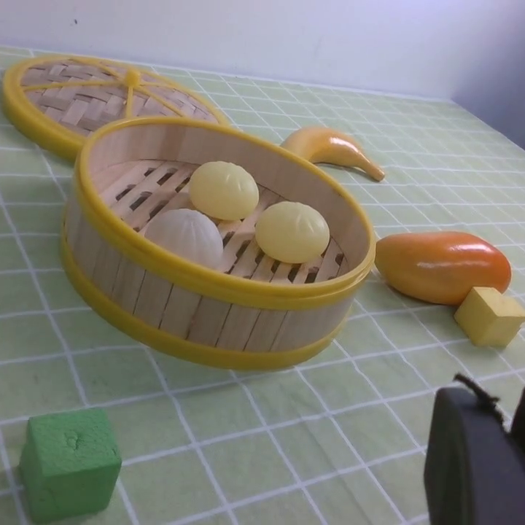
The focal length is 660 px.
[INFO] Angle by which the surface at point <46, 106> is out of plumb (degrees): 80°
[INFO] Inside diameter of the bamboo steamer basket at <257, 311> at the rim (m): 0.208 m
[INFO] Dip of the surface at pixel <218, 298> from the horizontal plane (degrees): 90°
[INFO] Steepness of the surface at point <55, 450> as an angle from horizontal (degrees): 1°
